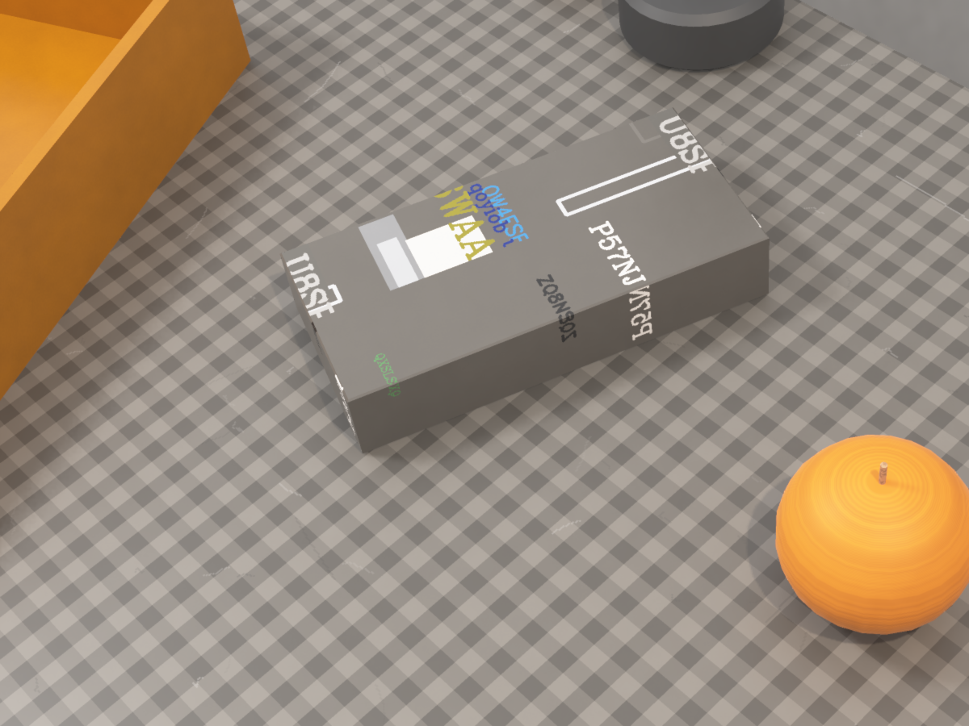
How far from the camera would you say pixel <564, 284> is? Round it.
70 centimetres
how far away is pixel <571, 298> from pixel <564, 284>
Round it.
1 centimetre
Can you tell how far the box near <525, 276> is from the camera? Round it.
71 centimetres
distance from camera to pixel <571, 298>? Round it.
70 centimetres
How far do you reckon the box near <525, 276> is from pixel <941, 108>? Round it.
23 centimetres
